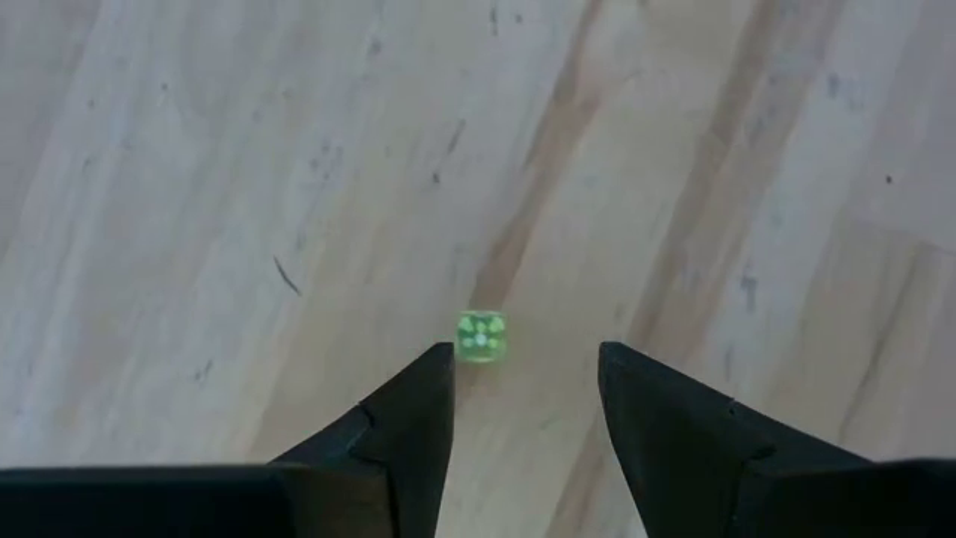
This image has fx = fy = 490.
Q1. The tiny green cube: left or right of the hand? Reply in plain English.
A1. For alignment with the tiny green cube, the direction of travel is left.

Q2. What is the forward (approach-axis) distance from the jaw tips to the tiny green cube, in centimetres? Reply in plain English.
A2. Only counting the approach direction, the tiny green cube is forward of the fingertip plane by 3.1 cm.

